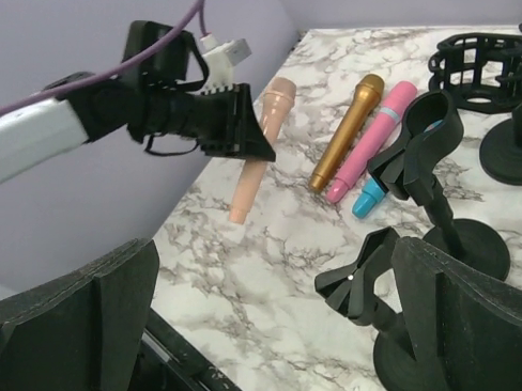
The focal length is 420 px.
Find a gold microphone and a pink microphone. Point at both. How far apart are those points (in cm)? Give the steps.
Gold microphone: at (370, 89), depth ≈ 71.8 cm
Pink microphone: at (403, 92), depth ≈ 67.5 cm
Offset in the image plane ≈ 4.8 cm
Depth offset = 71.8 - 67.5 = 4.3 cm
Straight-line distance = √(offset in the image plane² + depth offset²) = √(4.8² + 4.3²) = 6.4 cm
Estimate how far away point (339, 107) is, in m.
0.791
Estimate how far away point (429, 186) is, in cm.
35.9
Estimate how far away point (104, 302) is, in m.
0.107
